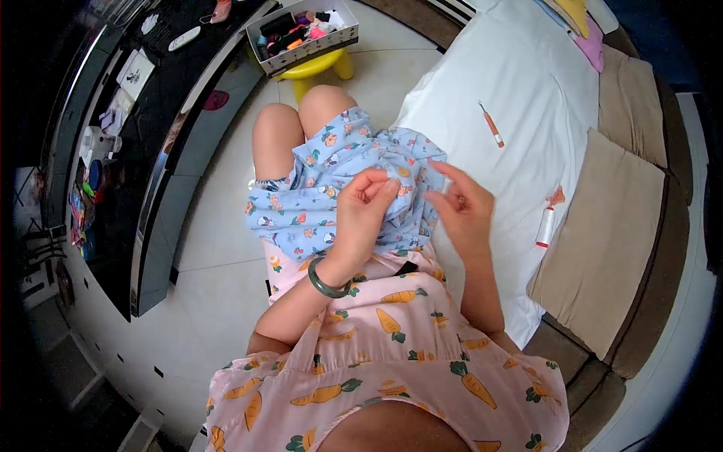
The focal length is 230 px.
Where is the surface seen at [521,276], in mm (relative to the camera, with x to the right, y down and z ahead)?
(441, 170, 552)

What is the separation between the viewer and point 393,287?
0.37m

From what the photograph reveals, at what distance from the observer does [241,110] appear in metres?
0.73

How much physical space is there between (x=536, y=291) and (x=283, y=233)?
73.0 centimetres

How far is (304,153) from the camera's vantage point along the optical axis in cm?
37.9

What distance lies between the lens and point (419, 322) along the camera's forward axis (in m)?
0.30

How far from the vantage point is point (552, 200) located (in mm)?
540

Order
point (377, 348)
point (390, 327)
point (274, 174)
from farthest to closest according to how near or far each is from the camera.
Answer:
point (274, 174), point (390, 327), point (377, 348)

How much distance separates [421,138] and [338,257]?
31.7 centimetres

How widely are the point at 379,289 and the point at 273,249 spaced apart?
226mm

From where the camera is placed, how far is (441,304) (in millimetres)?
326

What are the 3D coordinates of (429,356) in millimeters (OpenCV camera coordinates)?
(73, 166, 235)

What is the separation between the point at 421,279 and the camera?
0.38 m

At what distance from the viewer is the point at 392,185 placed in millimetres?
283

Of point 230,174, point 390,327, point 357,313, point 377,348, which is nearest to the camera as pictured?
point 377,348

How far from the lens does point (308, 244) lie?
0.39 metres

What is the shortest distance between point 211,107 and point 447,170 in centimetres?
105.4

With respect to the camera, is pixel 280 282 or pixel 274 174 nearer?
pixel 274 174

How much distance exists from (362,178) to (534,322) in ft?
2.60

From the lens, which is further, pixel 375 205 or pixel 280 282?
pixel 280 282

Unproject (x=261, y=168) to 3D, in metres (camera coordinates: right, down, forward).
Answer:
(-0.195, -0.090, 0.385)

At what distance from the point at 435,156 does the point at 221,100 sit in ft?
3.07

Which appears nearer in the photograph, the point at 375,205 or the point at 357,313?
the point at 375,205
